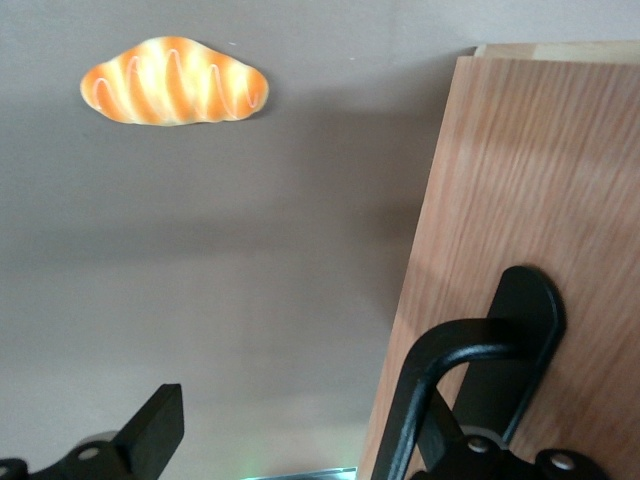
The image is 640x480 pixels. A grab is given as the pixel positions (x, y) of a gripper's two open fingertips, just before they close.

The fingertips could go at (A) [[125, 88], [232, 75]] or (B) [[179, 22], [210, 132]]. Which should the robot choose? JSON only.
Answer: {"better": "B", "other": "too_narrow"}

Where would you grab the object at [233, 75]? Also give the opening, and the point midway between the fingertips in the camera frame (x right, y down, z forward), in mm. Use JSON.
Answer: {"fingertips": [[168, 21], [189, 135]], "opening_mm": 83, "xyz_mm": [-112, -129, 303]}

